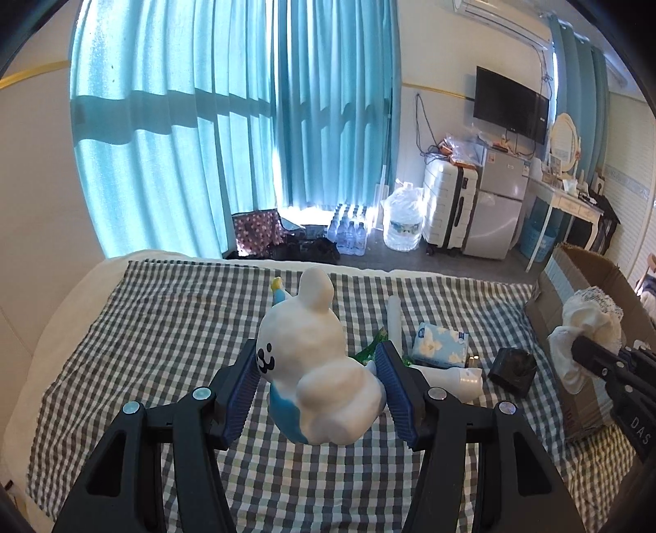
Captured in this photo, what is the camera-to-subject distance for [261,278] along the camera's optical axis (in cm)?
41.8

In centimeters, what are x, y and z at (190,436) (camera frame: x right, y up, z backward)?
(-3.5, -4.2, -5.3)

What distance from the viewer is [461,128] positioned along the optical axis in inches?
54.08

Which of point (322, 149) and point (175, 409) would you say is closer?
point (175, 409)

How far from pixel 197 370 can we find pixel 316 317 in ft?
0.92

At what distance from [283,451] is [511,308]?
0.43 metres

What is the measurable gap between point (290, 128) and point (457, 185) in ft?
4.16

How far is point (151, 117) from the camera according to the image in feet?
1.90

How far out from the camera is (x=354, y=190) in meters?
1.93

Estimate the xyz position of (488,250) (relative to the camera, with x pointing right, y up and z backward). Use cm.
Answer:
(124.3, 22.6, -153.1)

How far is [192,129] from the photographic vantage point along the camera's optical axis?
0.80 m

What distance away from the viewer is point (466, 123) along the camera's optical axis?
1338 millimetres

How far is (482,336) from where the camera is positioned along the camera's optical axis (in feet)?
1.06

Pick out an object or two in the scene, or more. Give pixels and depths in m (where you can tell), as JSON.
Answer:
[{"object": "white tube", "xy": [394, 324], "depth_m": 0.330}, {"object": "white bunny figurine", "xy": [315, 361], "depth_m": 0.088}, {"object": "checkered cloth", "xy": [164, 328], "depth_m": 0.348}, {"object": "bed stand water bottles", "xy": [347, 234]}, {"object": "suitcase", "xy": [449, 205], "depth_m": 1.395}, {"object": "white bottle", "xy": [456, 379], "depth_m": 0.245}]

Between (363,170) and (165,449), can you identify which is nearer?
(165,449)

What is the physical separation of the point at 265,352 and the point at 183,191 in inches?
38.82

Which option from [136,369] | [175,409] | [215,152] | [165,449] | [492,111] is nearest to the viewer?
[175,409]

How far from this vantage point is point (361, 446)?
22.7cm
